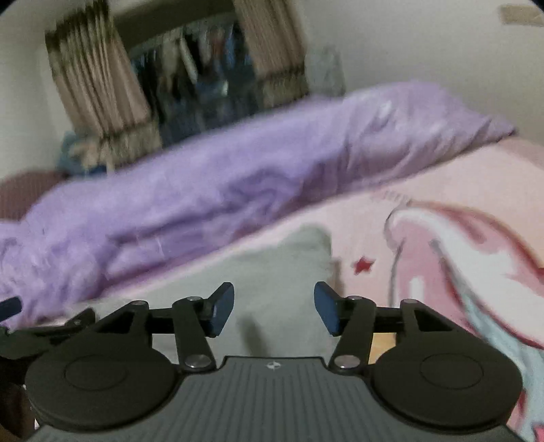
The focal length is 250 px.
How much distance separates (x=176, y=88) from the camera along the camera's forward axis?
7.756 feet

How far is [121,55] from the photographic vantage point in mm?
1552

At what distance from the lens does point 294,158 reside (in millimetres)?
423

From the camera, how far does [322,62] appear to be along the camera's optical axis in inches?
74.65

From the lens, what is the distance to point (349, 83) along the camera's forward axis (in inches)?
73.23

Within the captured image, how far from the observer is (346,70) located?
178.2cm

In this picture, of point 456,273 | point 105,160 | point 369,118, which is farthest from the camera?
point 105,160

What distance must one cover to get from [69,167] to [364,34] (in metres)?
2.675

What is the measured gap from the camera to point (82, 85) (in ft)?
4.967

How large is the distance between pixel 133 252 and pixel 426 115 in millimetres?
719

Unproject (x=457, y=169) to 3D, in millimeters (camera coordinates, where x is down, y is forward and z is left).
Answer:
(-108, 367, -331)

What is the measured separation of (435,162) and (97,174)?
90.10 inches

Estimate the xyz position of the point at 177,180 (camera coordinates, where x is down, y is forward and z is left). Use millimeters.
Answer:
(-112, 547, 230)

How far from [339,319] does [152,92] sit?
3.046m

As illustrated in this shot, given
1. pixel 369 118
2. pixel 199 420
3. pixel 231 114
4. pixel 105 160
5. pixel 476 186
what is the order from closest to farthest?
pixel 199 420 → pixel 476 186 → pixel 369 118 → pixel 105 160 → pixel 231 114

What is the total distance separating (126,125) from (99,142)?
30.0 centimetres

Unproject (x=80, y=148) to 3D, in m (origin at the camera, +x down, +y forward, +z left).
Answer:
(-0.729, 1.699, 1.798)

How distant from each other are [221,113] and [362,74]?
1.687 meters

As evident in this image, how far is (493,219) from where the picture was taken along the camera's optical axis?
0.806 feet

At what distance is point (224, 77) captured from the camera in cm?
246.6

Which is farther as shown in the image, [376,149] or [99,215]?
[99,215]

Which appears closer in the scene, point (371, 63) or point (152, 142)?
point (371, 63)
